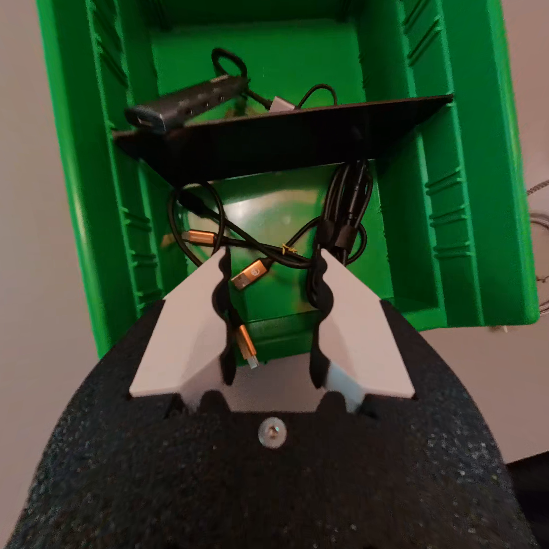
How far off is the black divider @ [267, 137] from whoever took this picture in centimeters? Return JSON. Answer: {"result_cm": 14.7}
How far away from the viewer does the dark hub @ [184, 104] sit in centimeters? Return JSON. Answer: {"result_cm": 12.2}
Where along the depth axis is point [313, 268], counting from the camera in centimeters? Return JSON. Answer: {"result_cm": 19.2}
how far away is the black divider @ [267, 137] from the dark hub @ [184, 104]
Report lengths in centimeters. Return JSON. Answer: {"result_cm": 5.0}
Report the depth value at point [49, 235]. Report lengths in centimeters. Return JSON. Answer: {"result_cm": 19.1}
